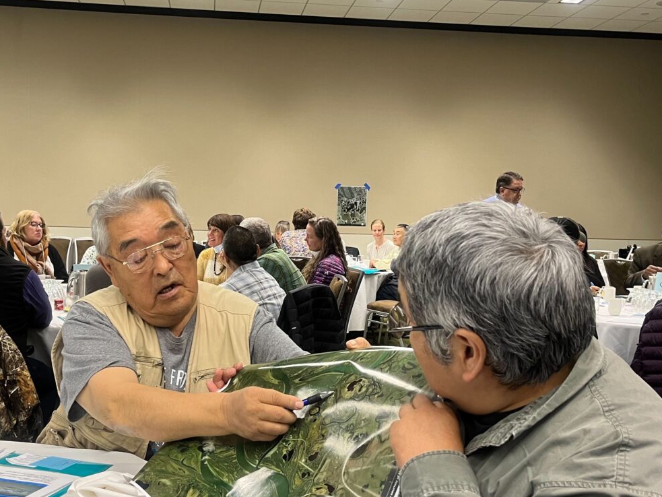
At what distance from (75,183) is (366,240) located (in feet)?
14.1

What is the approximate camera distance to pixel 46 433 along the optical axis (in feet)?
5.96

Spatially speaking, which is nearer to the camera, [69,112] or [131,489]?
[131,489]

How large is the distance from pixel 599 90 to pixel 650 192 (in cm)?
183

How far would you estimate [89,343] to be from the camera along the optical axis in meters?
1.64

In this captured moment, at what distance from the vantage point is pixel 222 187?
34.7 ft

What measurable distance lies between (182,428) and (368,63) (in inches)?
394

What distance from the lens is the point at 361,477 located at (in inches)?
40.3

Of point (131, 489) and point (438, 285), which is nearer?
point (438, 285)

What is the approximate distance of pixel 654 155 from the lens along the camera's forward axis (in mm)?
11698

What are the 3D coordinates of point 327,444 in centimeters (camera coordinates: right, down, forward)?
(-1, 31, 111)

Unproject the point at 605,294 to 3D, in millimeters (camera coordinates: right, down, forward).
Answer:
(1747, 299, 4664)

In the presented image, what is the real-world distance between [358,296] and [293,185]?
4.32 metres

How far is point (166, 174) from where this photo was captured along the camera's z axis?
1885 millimetres

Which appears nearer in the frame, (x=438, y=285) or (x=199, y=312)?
(x=438, y=285)

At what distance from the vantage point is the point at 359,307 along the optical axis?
678 centimetres

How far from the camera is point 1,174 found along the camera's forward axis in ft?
32.7

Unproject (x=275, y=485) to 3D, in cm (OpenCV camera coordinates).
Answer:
(-9, 38, 112)

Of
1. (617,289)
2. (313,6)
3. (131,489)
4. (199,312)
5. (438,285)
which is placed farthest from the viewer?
(313,6)

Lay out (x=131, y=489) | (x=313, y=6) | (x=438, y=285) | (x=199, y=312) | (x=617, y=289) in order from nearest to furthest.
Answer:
(x=438, y=285)
(x=131, y=489)
(x=199, y=312)
(x=617, y=289)
(x=313, y=6)

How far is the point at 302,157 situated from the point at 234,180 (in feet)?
3.49

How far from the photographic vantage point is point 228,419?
1266 mm

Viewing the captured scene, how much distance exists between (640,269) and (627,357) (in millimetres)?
3823
